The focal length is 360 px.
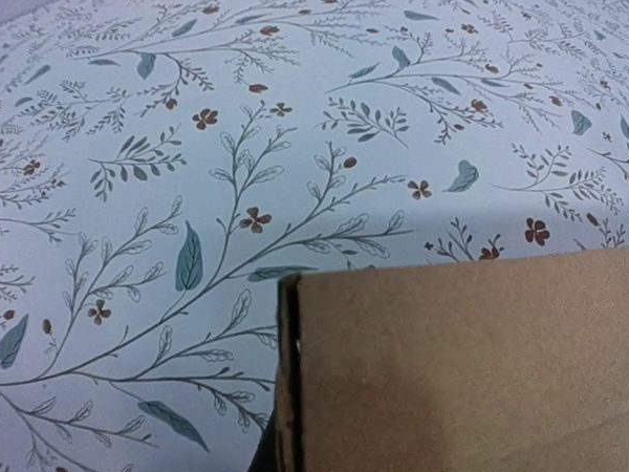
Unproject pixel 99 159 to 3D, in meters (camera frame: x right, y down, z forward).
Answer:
(-0.130, -0.046, 0.186)

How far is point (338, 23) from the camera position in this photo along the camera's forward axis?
25.0cm

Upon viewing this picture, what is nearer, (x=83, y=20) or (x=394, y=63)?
(x=394, y=63)

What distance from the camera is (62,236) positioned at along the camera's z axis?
0.162 m

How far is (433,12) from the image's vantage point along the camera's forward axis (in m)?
0.268

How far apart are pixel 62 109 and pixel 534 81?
363 mm

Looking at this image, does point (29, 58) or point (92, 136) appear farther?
point (29, 58)

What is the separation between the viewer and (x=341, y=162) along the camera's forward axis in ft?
0.601

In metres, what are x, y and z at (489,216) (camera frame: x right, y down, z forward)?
(0.090, -0.010, 0.169)

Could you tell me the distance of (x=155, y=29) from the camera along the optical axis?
0.837 ft

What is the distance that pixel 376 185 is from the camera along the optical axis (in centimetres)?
17.7

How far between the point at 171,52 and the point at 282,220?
17.8 centimetres

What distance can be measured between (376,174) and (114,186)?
14.3cm

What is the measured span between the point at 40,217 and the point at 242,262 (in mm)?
131

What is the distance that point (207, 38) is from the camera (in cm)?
24.3

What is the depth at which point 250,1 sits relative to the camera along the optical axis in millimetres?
273

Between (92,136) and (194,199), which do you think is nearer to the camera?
(194,199)

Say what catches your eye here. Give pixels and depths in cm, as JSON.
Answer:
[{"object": "cardboard", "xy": [464, 370], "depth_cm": 4.8}]
